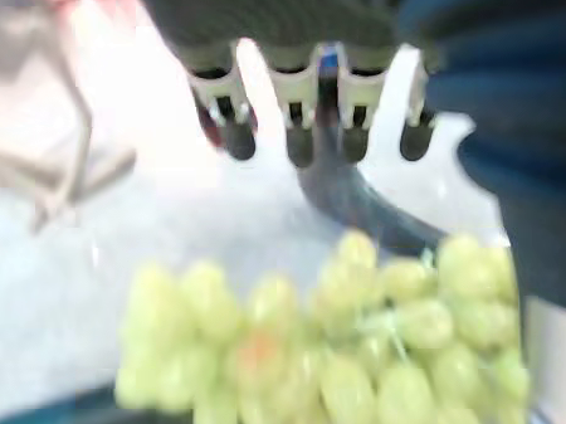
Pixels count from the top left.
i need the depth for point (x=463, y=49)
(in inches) 2.1
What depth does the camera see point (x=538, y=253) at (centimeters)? 5.8
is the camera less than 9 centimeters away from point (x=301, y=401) no
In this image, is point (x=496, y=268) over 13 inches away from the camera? no
